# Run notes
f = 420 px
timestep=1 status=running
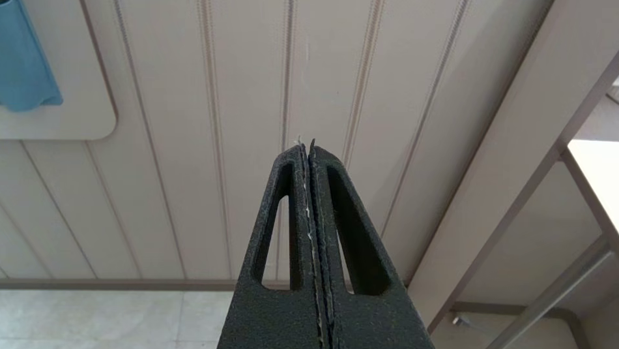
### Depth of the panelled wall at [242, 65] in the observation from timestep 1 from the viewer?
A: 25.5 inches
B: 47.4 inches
A

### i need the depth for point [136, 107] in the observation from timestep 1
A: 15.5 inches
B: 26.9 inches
B

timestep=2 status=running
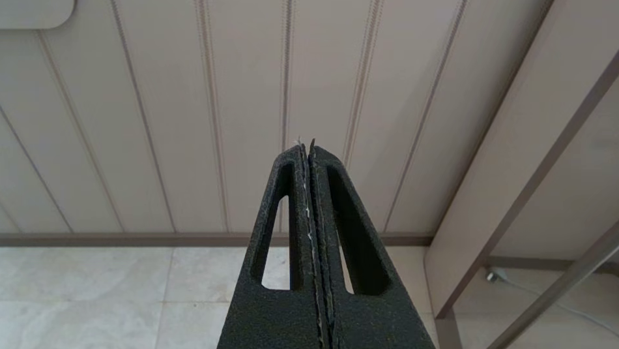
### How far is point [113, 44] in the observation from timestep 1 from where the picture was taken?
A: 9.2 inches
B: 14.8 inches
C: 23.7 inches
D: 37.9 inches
C

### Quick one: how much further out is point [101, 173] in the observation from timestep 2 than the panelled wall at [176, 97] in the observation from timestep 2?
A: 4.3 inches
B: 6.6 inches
A

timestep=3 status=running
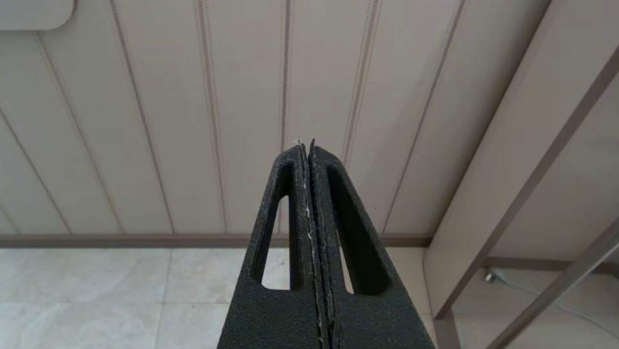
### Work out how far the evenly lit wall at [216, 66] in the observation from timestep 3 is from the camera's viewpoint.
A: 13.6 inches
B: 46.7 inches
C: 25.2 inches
C

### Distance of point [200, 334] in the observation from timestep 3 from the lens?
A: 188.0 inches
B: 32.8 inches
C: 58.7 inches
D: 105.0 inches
B

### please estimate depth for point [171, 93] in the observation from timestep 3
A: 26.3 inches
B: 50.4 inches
A

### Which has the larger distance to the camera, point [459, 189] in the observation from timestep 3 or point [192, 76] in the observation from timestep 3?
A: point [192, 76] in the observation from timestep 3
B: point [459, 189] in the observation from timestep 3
B

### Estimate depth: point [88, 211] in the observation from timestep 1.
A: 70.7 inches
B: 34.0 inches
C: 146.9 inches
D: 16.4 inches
B

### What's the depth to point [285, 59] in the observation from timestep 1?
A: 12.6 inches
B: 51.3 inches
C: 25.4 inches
C

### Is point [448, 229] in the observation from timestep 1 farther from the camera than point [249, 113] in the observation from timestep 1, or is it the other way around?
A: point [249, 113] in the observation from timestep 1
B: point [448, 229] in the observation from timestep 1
B

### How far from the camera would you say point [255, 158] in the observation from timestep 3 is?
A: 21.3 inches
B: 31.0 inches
B

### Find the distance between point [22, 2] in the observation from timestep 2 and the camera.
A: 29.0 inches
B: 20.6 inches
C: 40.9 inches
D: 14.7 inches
B

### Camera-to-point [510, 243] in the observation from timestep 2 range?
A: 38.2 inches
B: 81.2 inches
A

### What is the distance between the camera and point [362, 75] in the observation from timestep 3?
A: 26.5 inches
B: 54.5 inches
A

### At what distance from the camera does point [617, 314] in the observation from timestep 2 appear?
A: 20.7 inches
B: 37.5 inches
B

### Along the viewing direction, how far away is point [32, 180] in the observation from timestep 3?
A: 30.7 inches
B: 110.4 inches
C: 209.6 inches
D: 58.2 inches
A

